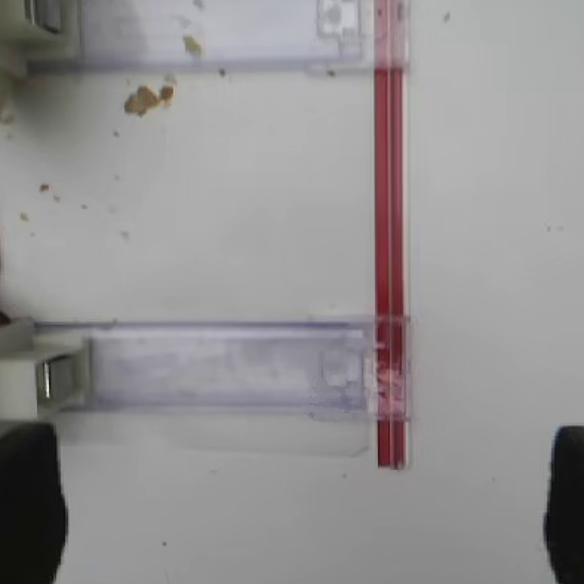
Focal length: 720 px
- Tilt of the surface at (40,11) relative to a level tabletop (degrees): 87
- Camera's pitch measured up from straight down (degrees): 7
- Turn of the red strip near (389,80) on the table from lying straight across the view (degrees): 89
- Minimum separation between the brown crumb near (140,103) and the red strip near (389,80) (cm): 8
